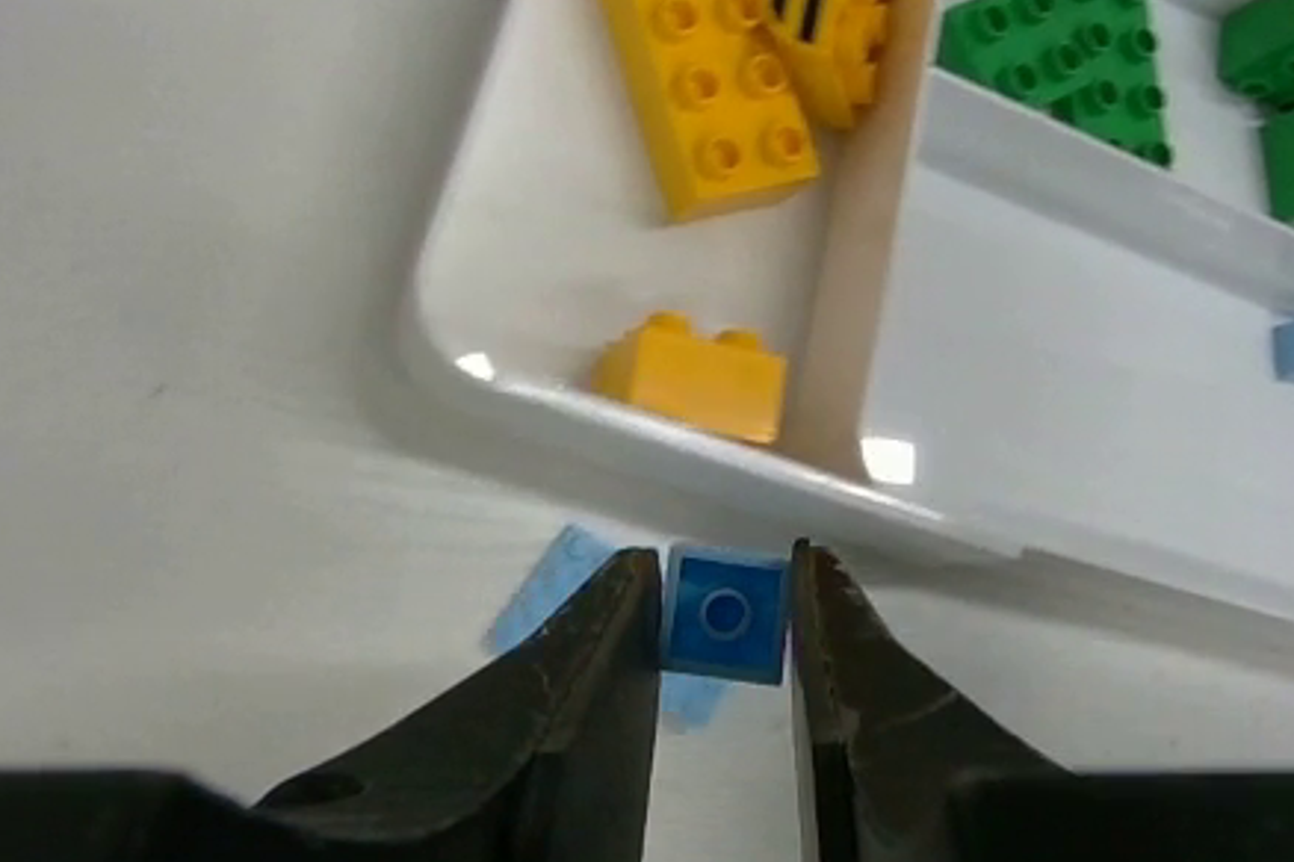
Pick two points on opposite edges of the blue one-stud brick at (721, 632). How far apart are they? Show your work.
Actual size ≈ 1.7 cm
Endpoints: (717, 678), (729, 552)
Size in the image = √((729 − 717)² + (678 − 552)²) = 127 px
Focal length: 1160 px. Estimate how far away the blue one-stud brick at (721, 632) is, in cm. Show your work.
Depth = focal length × actual size / size in the image = 1160 × 1.7 / 127 = 15.5 cm
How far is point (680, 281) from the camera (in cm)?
26.8
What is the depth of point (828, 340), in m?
0.266
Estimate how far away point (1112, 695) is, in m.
0.304
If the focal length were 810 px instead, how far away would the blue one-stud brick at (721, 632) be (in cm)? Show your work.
Depth = focal length × actual size / size in the image = 810 × 1.7 / 127 = 10.8 cm
